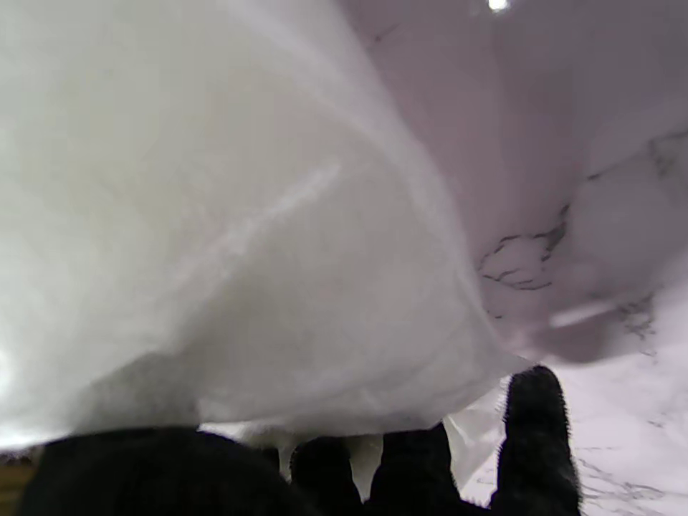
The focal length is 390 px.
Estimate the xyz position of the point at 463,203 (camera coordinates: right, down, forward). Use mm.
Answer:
(33, -15, 111)

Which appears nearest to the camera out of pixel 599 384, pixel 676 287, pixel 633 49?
pixel 633 49

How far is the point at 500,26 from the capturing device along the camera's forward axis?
0.094 meters

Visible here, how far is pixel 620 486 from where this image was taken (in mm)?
184

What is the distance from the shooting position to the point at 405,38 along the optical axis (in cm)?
10.3

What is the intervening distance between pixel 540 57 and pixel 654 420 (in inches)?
5.63

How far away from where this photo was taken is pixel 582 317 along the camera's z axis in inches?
5.28

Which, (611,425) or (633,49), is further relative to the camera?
(611,425)

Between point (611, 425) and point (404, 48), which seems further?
point (611, 425)

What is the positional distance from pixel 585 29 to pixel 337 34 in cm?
5.5

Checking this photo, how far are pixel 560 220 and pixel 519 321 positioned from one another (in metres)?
0.045

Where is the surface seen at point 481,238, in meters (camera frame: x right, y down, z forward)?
(0.041, -0.006, 0.120)

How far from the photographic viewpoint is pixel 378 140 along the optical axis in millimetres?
100

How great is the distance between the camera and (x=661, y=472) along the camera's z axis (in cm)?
16.7

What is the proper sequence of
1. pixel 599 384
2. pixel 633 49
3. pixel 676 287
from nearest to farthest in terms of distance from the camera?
pixel 633 49 < pixel 676 287 < pixel 599 384

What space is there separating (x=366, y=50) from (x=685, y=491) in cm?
22.2

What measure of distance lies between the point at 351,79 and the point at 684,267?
4.17 inches

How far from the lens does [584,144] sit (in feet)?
0.336

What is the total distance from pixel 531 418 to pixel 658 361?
0.235ft

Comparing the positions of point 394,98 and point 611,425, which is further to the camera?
point 611,425

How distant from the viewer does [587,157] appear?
10.4 centimetres

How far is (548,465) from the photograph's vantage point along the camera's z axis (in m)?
0.085

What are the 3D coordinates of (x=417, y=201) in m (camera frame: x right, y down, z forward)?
(0.020, -0.015, 0.106)
